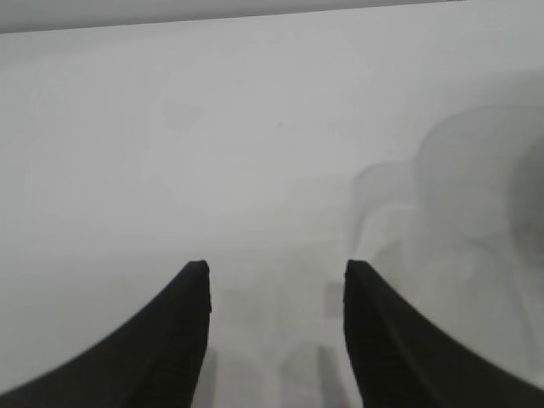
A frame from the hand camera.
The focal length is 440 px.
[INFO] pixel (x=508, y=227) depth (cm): 21
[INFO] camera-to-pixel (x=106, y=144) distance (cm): 28
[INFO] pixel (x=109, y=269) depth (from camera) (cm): 20
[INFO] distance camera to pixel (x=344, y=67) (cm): 33
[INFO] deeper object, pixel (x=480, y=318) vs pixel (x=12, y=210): pixel (x=12, y=210)
